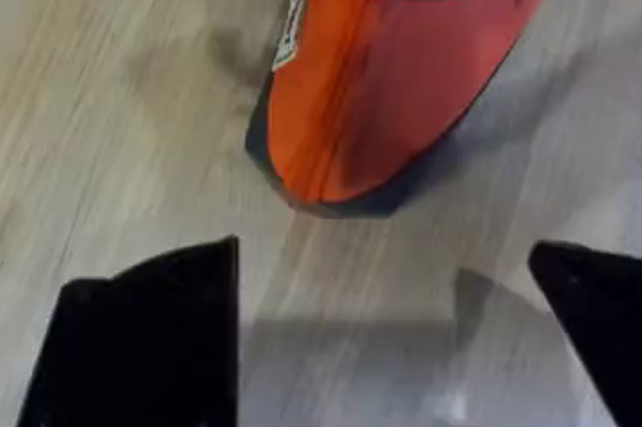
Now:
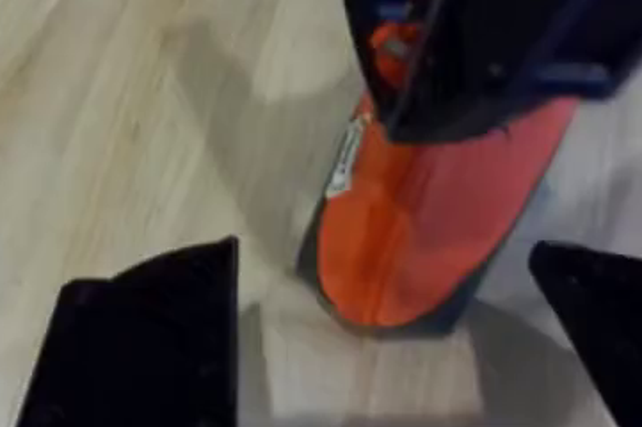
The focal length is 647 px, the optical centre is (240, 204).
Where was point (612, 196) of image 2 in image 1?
[571, 70]
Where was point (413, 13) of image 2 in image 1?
out of view
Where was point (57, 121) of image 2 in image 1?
out of view
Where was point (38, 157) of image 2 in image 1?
out of view
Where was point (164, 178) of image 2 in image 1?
[121, 6]
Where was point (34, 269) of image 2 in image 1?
out of view
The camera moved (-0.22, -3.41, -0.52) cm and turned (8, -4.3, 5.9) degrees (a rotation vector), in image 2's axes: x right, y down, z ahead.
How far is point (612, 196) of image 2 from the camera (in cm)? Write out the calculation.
Match in image 1: (571, 70)
Lens distortion: small
Corrected for the turn = (571, 70) rotated by (-8, 4.3, -5.9) degrees = (615, 122)
Shift in y = 122 - 196 = -74 px
Pixels from centre = 122 - 204 = -82 px
Depth = (focal length * move down - pixels from centre * move ahead) / shift = (647 * (-3.41) - (-82) * (-0.52)) / (-74) = (-2206.27 - 42.64) / (-74) = -2248.91 / (-74) = 30.4 cm
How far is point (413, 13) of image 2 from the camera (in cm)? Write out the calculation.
Match in image 1: out of view, so can't triangulate
Estimated depth ~ 16.8 cm
